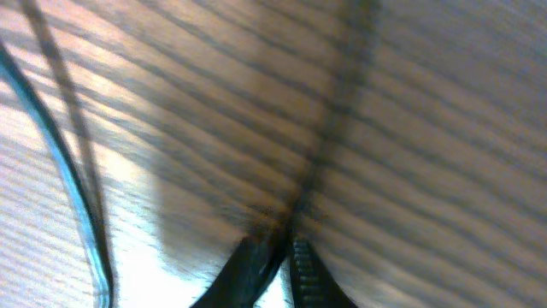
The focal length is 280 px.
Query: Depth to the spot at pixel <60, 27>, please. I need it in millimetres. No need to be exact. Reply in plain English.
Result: From the look of it, the spot at pixel <60, 27> is 87 millimeters from the camera.
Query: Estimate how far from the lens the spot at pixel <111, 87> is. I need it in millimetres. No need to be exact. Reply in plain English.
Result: In camera coordinates, the spot at pixel <111, 87> has a depth of 90 millimeters.
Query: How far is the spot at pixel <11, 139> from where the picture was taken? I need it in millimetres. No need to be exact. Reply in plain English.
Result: Measured from the camera, the spot at pixel <11, 139> is 91 millimeters away.
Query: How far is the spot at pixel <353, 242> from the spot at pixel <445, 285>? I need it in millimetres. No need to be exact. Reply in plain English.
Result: The direct distance between the spot at pixel <353, 242> and the spot at pixel <445, 285> works out to 40 millimeters.
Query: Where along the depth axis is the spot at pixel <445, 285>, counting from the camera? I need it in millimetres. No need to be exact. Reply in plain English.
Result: The spot at pixel <445, 285> has a depth from the camera of 103 millimeters.
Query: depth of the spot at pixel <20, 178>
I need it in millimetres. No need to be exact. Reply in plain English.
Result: From the lens, the spot at pixel <20, 178> is about 92 millimeters away.
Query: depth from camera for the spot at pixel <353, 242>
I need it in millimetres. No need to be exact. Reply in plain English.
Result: The camera is separated from the spot at pixel <353, 242> by 99 millimeters.
